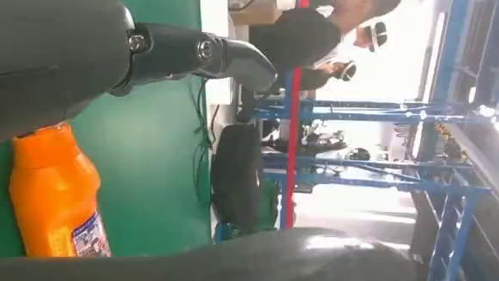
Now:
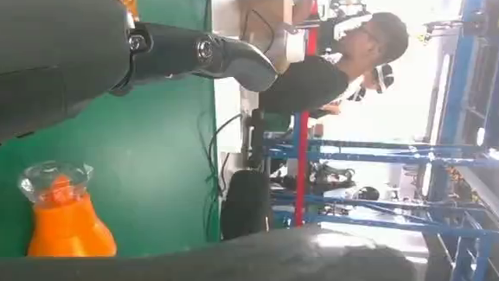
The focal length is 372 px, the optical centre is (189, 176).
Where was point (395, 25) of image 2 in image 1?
out of view
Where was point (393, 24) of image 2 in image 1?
out of view
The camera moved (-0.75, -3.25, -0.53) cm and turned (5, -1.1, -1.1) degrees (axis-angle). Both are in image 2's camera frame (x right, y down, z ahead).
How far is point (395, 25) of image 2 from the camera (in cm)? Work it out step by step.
Match in image 1: out of view, so can't triangulate
Depth by eye ≈ 138.2 cm
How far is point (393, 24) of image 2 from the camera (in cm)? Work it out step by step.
Match in image 1: out of view, so can't triangulate
Depth by eye ≈ 138.3 cm
